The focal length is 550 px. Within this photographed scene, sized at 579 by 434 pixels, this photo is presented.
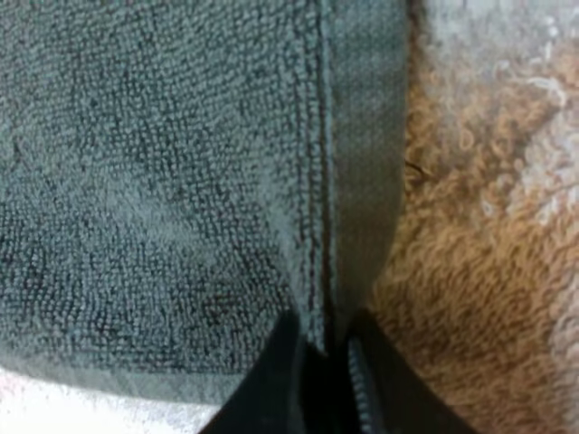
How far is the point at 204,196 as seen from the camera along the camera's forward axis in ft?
0.427

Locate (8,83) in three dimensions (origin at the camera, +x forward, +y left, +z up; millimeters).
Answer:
(143, 74, 37)

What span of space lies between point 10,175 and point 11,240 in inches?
0.75

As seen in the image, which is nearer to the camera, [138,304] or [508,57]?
[508,57]

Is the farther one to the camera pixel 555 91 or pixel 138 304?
pixel 138 304

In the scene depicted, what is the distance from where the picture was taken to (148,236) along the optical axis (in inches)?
5.55

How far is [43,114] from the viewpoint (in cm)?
14.3

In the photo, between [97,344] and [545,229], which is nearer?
[545,229]

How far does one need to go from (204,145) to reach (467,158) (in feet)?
0.194

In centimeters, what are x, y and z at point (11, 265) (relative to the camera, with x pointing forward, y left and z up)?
(15.9, 8.1, -1.1)

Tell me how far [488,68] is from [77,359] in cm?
12.9

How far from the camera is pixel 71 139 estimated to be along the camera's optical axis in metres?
0.142

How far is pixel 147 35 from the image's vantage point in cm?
12.4

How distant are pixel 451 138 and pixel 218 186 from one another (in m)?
0.054

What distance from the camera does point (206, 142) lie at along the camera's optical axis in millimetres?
127

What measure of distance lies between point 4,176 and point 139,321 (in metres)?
0.056

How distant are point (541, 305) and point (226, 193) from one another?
70 millimetres

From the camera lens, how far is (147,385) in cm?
14.8

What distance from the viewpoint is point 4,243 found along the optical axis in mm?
158

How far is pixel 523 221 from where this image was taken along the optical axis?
0.100 metres

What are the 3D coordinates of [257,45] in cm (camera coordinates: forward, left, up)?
(11.2, 0.8, 3.7)
